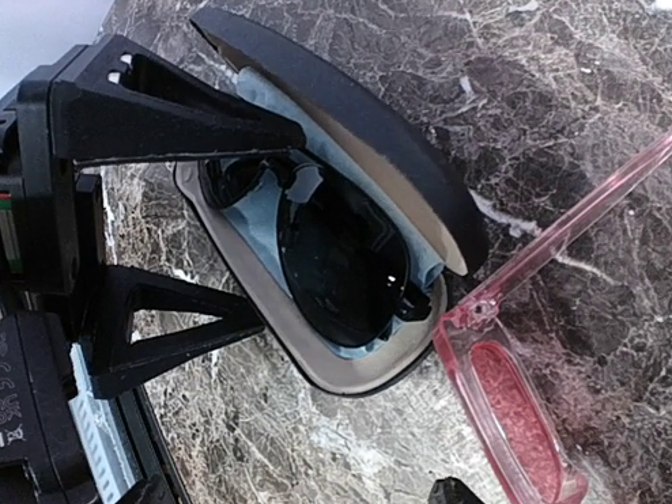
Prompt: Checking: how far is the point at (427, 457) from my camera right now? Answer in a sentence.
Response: The camera sees the point at (427, 457) at a depth of 15.6 centimetres.

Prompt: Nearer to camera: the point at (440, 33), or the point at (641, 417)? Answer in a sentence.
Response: Comparing the point at (440, 33) and the point at (641, 417), the smaller distance from the camera belongs to the point at (641, 417).

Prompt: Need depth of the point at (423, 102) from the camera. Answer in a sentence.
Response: The image puts the point at (423, 102) at a depth of 17.6 centimetres.

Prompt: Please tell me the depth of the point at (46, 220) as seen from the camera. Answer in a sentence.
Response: Looking through the camera, the point at (46, 220) is about 11.3 centimetres away.

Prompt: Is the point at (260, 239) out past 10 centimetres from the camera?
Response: yep

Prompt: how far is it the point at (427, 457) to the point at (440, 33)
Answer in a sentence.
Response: The point at (440, 33) lies at a distance from the point at (427, 457) of about 16.4 centimetres.

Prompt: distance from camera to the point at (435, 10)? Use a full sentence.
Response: The distance between the camera and the point at (435, 10) comes out to 17.6 centimetres.

